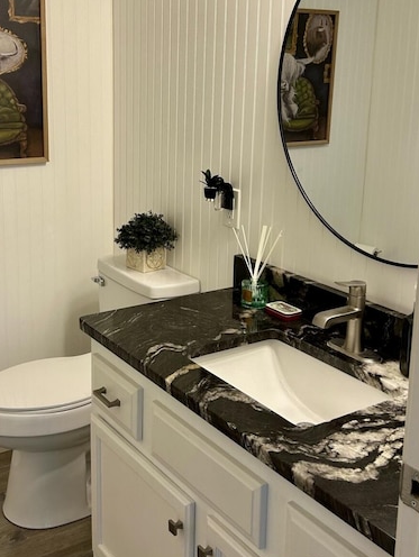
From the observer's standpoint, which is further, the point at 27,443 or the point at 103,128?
the point at 103,128

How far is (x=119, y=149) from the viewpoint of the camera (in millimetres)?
2922

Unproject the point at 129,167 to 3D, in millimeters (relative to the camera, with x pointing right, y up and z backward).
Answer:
(-320, 444, -2881)

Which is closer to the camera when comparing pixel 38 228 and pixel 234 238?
pixel 234 238

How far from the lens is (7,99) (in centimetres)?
264

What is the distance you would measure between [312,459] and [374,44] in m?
1.03

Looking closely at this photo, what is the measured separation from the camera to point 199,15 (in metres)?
2.35

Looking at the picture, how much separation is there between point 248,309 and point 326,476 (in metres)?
0.89

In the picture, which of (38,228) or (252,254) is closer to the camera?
(252,254)

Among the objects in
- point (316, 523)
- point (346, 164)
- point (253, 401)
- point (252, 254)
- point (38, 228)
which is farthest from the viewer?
point (38, 228)

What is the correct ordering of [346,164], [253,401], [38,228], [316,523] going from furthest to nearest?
[38,228] > [346,164] > [253,401] > [316,523]

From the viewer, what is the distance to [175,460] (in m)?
1.70

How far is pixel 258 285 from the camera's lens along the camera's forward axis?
2.18 m

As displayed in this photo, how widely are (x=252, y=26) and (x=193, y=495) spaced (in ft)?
4.41

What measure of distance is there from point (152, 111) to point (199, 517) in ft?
5.04

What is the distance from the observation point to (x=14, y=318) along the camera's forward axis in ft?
9.58

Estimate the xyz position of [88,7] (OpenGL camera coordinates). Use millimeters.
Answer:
(-475, 1063, -2750)

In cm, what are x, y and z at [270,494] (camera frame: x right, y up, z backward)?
(11, -41, -144)

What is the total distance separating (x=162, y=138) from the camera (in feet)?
8.65

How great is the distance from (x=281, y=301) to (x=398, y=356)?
442 mm

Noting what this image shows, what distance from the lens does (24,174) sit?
2779mm

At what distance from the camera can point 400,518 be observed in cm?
99

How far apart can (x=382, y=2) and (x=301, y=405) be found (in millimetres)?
1015
